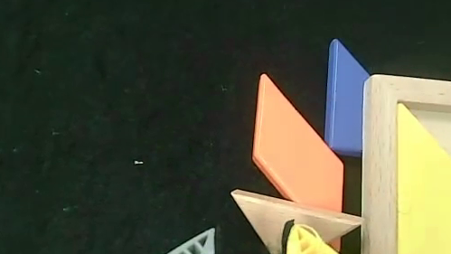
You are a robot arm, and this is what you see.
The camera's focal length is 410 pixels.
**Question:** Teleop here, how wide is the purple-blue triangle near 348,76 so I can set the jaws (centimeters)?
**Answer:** 1.5 cm

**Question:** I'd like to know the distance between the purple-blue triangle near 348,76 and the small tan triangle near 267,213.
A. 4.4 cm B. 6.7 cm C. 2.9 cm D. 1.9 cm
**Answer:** B. 6.7 cm

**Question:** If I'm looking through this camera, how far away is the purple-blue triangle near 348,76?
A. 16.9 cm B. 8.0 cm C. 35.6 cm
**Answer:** A. 16.9 cm

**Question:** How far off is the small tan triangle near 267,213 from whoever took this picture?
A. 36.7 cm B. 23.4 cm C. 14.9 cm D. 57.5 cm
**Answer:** C. 14.9 cm

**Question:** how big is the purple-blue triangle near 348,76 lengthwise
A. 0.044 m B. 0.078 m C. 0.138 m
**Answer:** A. 0.044 m

